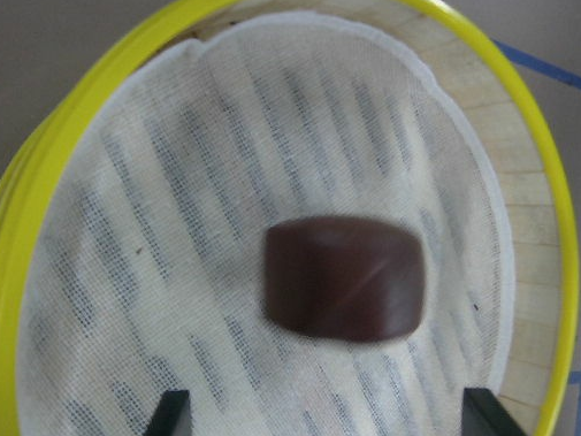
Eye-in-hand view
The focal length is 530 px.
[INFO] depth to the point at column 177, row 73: 16.9 cm.
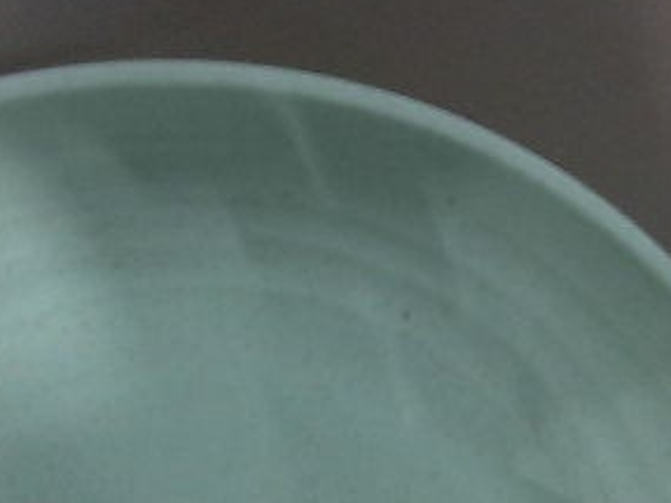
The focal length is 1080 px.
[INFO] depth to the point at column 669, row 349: 15.8 cm.
